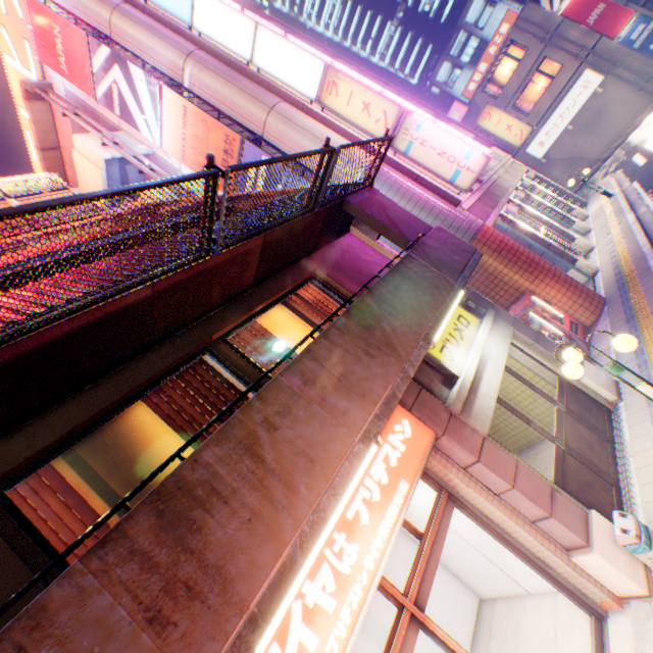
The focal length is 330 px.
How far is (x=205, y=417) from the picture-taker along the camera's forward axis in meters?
4.61

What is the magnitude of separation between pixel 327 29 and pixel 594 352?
71181 mm

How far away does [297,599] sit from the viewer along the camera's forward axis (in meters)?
3.10

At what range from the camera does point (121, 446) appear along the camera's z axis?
4.28 metres

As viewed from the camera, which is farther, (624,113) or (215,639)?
(624,113)

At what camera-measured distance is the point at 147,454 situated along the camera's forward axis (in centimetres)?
431

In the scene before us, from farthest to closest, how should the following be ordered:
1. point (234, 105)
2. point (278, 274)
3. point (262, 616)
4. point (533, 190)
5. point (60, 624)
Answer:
1. point (533, 190)
2. point (234, 105)
3. point (278, 274)
4. point (262, 616)
5. point (60, 624)

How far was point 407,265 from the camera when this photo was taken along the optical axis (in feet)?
19.4

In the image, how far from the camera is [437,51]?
50406mm

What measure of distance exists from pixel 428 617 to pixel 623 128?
35569mm

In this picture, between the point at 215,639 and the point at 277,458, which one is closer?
the point at 215,639

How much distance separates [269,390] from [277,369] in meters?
2.23

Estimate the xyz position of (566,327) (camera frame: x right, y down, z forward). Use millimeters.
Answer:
(7233, 15, 9828)

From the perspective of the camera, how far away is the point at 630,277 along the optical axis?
1010 centimetres

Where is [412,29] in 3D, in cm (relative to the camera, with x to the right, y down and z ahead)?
(1337, -4612, 5062)

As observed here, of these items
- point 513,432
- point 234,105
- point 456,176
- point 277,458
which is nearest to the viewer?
point 277,458

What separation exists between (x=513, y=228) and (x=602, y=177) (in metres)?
16.4

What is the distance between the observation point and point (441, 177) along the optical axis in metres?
12.0

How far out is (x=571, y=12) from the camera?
2419 cm

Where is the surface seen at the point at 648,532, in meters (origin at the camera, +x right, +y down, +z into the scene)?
(4.36, 2.78, 4.42)

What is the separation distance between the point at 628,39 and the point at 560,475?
34.3 metres

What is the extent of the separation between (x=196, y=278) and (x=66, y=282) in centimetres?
151

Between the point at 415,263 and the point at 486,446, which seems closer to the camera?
the point at 486,446
